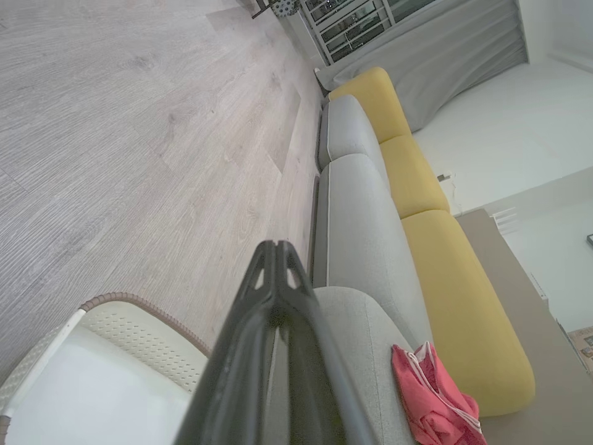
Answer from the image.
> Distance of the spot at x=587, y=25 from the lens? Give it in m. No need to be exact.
roughly 2.51 m
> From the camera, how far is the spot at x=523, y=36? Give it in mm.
roughly 2970 mm
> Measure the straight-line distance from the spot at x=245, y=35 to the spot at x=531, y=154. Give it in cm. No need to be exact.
roughly 218 cm
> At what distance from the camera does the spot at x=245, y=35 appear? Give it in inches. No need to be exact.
roughly 65 in
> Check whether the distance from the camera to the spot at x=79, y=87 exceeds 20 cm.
yes
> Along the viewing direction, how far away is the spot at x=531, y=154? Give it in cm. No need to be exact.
roughly 223 cm
